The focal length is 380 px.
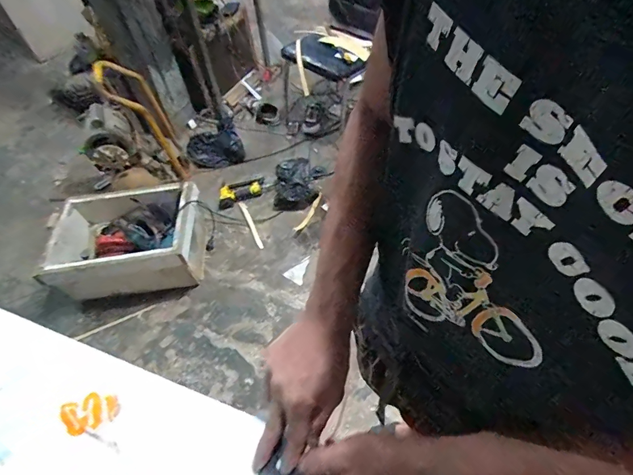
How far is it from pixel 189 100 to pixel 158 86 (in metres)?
0.209

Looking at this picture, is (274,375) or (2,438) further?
(2,438)

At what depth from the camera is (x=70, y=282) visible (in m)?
1.333

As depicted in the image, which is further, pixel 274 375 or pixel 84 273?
pixel 84 273

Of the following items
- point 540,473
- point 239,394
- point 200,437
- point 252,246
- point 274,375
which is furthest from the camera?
point 252,246

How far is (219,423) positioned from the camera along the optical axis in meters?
0.441

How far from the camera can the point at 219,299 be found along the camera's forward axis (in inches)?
60.78

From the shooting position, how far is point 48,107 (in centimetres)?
234.8

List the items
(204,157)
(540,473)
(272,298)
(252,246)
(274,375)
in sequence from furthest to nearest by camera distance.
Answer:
(204,157) > (252,246) > (272,298) > (274,375) > (540,473)

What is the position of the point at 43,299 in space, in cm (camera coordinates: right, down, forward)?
(-112.5, 25.7, 162.6)

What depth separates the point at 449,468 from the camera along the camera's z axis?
0.340 meters

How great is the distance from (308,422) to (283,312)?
43.68 inches

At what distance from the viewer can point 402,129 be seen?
0.285 meters

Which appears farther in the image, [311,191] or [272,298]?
[311,191]

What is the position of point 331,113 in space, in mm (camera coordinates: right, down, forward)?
(91, -703, 2148)

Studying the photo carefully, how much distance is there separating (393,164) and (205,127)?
6.433 ft

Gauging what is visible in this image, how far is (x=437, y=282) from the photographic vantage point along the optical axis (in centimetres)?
30.8

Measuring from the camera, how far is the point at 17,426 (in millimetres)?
453

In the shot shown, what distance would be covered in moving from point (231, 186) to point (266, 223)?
0.952 ft

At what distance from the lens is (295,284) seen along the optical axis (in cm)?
155.3

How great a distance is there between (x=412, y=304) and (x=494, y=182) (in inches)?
6.38

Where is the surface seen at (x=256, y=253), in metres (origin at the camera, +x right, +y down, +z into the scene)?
(-0.260, 0.069, 1.682)

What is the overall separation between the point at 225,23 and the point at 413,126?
7.284 ft
